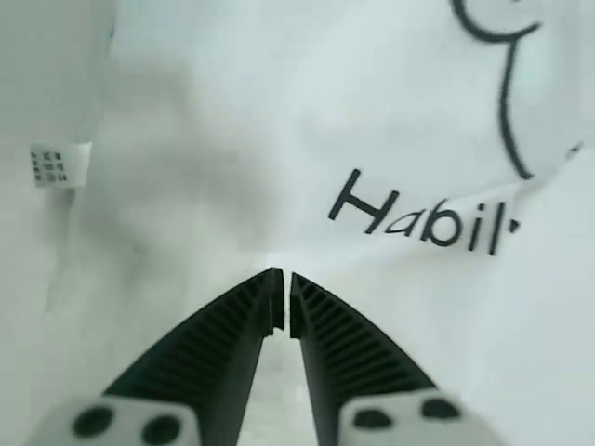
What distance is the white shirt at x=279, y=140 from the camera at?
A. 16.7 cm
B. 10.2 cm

A.

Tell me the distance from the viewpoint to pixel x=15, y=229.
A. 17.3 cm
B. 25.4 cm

A.

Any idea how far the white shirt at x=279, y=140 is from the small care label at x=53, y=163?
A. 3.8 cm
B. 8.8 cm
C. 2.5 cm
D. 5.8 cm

B.

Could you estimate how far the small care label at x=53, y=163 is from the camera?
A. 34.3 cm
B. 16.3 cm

B.

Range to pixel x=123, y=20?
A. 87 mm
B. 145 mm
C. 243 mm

B.

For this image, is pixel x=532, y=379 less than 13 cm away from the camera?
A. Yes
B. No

B.

